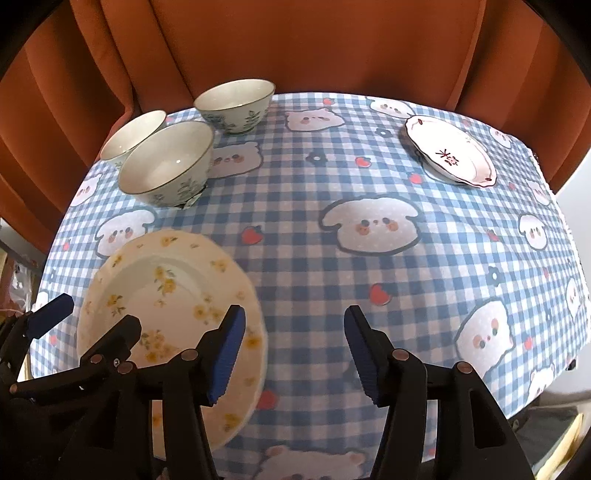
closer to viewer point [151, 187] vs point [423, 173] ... Point [151, 187].
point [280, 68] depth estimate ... 330 mm.
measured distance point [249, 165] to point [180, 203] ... 110 mm.
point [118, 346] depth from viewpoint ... 86 mm.
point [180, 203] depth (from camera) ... 230 mm.
